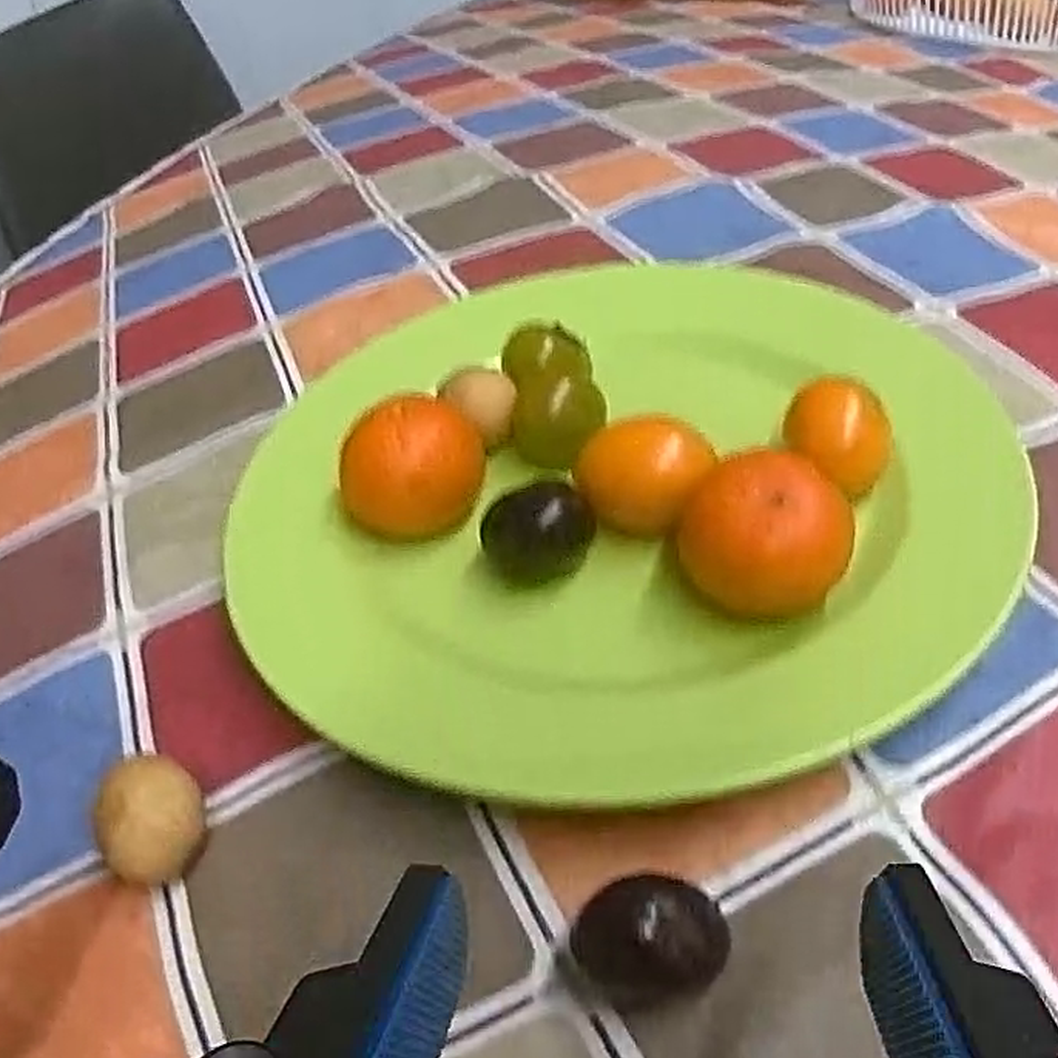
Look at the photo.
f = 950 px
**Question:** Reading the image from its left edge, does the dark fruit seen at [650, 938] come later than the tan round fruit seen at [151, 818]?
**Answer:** yes

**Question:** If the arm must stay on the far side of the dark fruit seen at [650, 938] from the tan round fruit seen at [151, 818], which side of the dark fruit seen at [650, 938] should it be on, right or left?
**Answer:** right

